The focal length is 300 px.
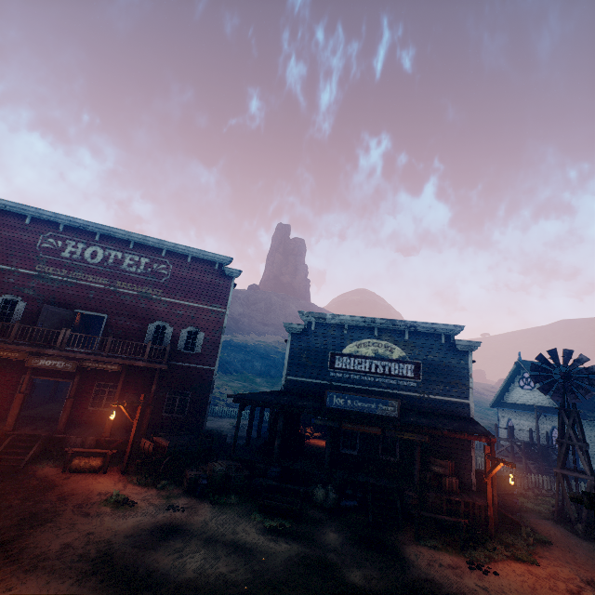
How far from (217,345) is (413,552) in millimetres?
15035

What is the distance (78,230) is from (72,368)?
9.31 m

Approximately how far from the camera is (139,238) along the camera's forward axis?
65.3 ft

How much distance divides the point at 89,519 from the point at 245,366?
46.1 metres

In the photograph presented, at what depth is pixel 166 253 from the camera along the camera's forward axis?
808 inches

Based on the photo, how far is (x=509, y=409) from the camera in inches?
1314

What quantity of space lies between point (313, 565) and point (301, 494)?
318 centimetres

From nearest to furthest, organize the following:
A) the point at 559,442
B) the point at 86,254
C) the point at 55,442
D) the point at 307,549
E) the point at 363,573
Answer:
the point at 363,573, the point at 307,549, the point at 55,442, the point at 559,442, the point at 86,254

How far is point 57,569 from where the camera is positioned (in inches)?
274

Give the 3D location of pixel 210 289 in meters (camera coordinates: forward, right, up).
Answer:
(21.06, -6.15, 0.56)

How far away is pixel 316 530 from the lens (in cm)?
1046

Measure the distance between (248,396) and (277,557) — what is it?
7.39m

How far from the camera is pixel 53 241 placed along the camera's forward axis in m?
18.3

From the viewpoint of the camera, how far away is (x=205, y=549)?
8477 mm

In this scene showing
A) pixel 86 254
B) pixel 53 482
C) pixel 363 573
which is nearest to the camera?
pixel 363 573

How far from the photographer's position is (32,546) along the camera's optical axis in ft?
25.1

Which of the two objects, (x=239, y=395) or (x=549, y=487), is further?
(x=549, y=487)

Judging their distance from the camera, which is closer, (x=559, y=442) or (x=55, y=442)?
(x=55, y=442)

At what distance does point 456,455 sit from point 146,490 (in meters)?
14.2

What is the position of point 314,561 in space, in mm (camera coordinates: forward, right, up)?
(8648, 500, -7662)

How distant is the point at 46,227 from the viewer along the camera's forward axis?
18.3 m

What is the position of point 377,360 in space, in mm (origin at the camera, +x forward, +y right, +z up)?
(16625, 4494, -3507)

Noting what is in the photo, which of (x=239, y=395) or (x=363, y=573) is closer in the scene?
(x=363, y=573)
